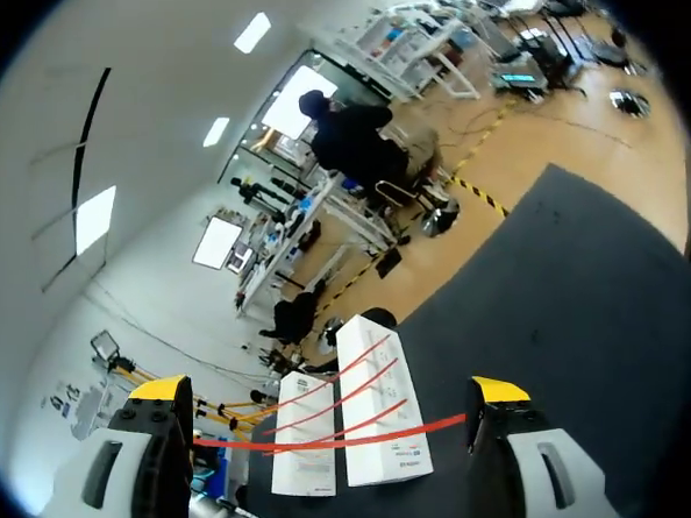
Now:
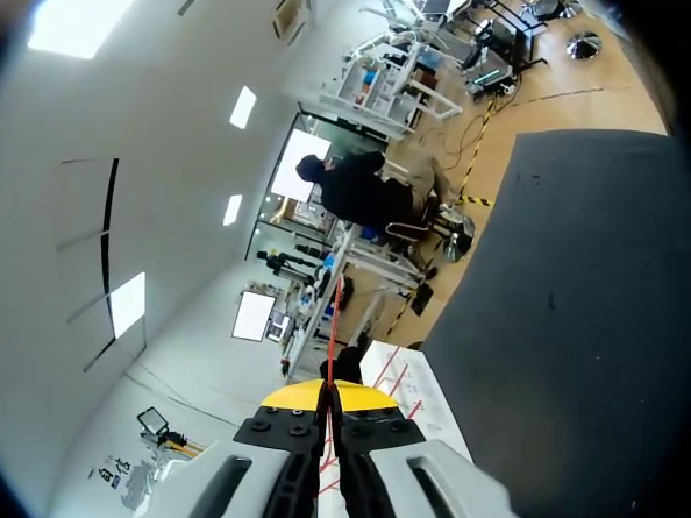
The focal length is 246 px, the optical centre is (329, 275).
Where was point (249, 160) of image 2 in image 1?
[245, 85]
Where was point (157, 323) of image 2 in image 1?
[120, 239]
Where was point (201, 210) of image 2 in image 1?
[184, 128]
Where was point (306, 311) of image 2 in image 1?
[271, 248]
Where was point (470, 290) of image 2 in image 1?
[459, 291]
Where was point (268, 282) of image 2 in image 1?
[236, 209]
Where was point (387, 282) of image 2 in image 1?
[358, 237]
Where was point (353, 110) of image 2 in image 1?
[365, 60]
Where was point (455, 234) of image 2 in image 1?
[438, 211]
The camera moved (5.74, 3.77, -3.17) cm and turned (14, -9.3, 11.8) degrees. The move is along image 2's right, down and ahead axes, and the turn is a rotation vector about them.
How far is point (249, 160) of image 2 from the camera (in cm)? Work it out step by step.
In image 1: (245, 85)
Lens distortion: too large to triangulate
Estimated depth ≈ 412.3 cm
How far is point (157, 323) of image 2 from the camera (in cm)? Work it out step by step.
In image 1: (120, 239)
Lens distortion: too large to triangulate
Estimated depth ≈ 282.5 cm
